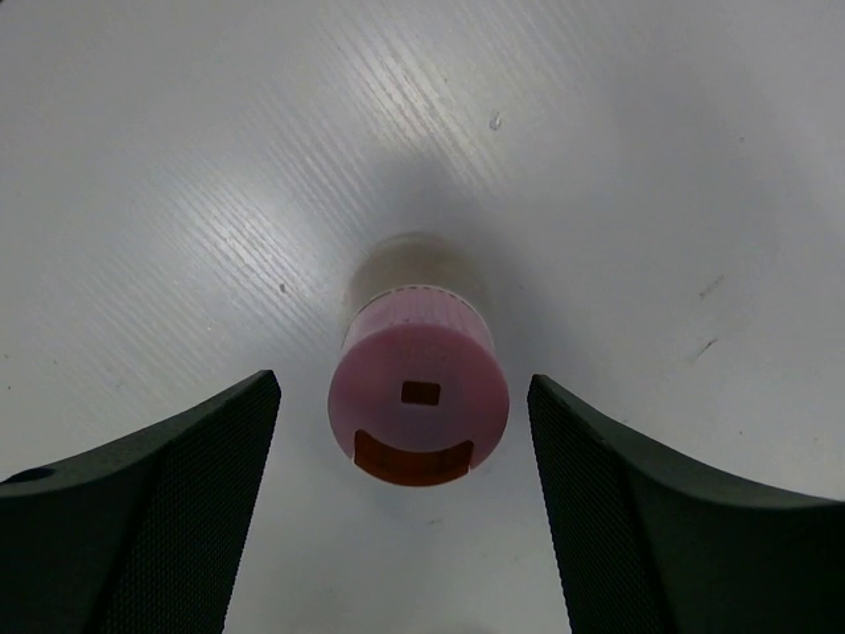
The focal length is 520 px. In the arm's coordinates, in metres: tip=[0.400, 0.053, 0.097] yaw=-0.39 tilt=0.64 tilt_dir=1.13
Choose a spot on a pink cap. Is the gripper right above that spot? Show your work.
Pink cap: pixel (420, 396)
Spot straight below the gripper: (400, 381)
Error right in the picture ~ 0.005 m
Error up in the picture ~ 0.004 m
Picture right, in the arm's axes = (cos(yaw), sin(yaw)) = (cos(-0.39), sin(-0.39)) = (0.925, -0.380)
Picture up, in the arm's axes = (-sin(yaw), cos(yaw)) = (0.380, 0.925)
Move = error right * picture right + error up * picture up = 0.005 * (0.925, -0.380) + 0.004 * (0.380, 0.925) = (0.006, 0.002) m
Goal = tip + move = (0.400, 0.053) + (0.006, 0.002) = (0.406, 0.055) m
Distance to move = sqrt(0.006**2 + 0.002**2) = 0.006 m
Lined up (within 0.02 m)? 0.006 < 0.02, so yes
